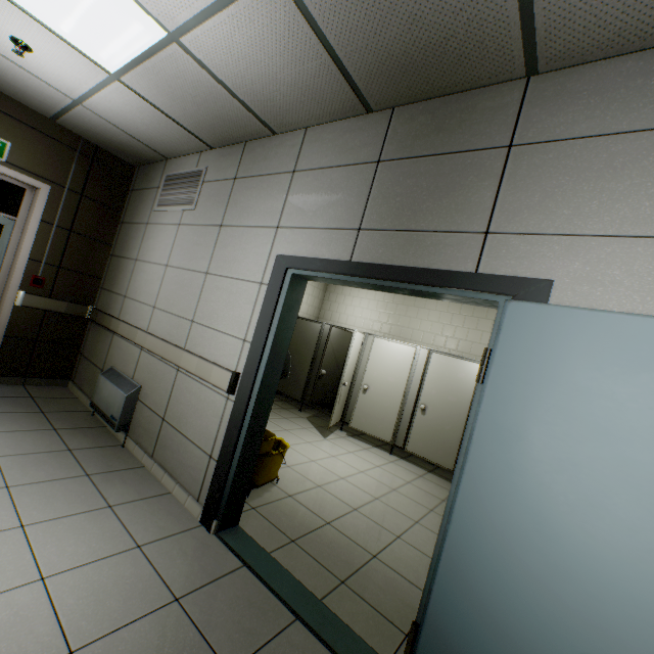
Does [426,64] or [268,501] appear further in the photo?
[268,501]

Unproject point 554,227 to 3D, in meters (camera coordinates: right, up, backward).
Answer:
(1.09, 0.48, -1.56)

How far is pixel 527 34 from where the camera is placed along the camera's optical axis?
1559mm

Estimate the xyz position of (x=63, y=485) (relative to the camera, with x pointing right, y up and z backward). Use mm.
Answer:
(-2038, -1231, -2533)

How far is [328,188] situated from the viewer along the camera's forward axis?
2.47 meters

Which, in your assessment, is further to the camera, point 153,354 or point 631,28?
point 153,354

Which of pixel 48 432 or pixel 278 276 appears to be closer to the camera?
pixel 278 276

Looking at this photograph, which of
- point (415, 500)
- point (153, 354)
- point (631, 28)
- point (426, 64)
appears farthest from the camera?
point (415, 500)

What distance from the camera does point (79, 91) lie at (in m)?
3.14

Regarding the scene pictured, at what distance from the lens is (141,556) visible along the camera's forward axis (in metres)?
2.08

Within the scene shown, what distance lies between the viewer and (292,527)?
2.82m

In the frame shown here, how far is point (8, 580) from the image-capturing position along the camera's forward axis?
1.69m

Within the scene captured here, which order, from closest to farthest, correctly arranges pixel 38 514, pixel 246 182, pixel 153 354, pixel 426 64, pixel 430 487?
pixel 426 64 < pixel 38 514 < pixel 246 182 < pixel 153 354 < pixel 430 487

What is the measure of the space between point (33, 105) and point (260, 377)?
13.9ft

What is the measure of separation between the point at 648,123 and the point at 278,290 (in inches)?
86.1

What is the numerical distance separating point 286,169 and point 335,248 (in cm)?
102

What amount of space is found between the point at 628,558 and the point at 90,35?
4.17m

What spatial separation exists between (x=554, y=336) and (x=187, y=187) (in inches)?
150

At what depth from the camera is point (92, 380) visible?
4242 mm

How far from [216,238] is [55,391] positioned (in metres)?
3.23

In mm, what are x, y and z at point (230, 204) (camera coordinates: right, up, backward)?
(-940, 1189, -3184)

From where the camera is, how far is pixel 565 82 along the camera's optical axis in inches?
65.2

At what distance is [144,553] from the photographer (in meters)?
2.11
